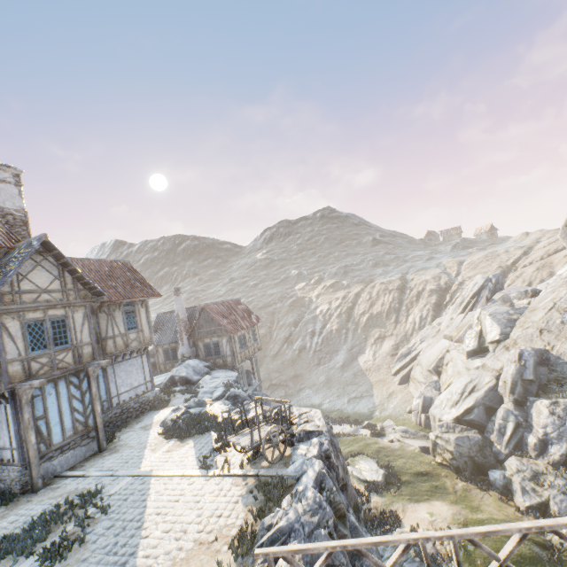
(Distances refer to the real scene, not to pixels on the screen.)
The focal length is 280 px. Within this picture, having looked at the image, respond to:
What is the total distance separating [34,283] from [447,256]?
262 ft

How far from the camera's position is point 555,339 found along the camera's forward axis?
2017 cm

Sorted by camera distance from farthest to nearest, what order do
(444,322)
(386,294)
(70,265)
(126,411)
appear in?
(386,294)
(444,322)
(126,411)
(70,265)

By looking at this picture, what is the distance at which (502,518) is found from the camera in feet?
47.4

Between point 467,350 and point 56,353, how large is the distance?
103 ft

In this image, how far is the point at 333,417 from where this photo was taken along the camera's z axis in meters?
32.8

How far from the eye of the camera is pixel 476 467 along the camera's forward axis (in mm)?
18875

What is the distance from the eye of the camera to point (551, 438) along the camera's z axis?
1678 cm

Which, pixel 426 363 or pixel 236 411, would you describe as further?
pixel 426 363

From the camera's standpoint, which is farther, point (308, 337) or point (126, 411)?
point (308, 337)

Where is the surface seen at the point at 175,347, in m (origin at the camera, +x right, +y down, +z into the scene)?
(-10.63, 6.34, 27.98)

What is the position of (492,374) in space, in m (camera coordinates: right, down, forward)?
(17.18, 7.48, 23.34)

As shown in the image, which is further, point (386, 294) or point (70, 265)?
point (386, 294)

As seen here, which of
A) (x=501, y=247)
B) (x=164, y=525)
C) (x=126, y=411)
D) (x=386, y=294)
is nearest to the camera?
(x=164, y=525)

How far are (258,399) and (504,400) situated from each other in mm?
19702

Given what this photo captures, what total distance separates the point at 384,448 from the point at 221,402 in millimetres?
15651

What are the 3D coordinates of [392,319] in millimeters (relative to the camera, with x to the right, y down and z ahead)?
(18710, 6186, 48875)

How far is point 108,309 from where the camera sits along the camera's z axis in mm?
16156

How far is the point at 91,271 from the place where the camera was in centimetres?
1702

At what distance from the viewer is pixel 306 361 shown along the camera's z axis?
47.0 metres

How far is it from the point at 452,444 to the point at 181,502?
1897 cm

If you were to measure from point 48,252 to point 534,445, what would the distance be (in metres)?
28.7

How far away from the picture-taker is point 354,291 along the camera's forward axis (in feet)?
211
